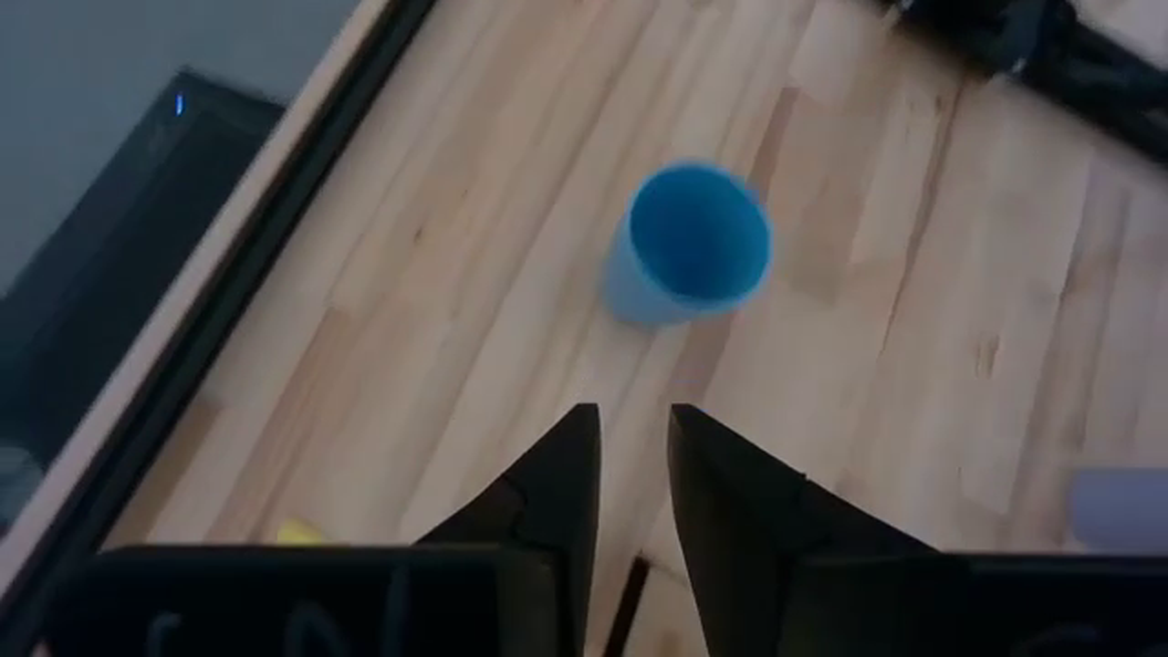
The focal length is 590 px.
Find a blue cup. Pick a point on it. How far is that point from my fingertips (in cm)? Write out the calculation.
Where the fingertips would meet: at (643, 438), depth: about 11.0 cm
Blue cup: at (687, 265), depth: about 38.1 cm
Ahead = object depth - fingertip depth = 38.1 - 11.0 = 27.1 cm
Right of the fingertips: about 5.3 cm
Down from the fingertips: about -6.4 cm
Straight-line distance = sqrt(ahead^2 + right^2 + down^2) = sqrt(27.1^2 + 5.3^2 + (-6.4)^2) = 28.3 cm
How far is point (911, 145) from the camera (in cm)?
46.4
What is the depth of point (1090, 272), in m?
0.480
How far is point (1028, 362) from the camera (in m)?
0.451
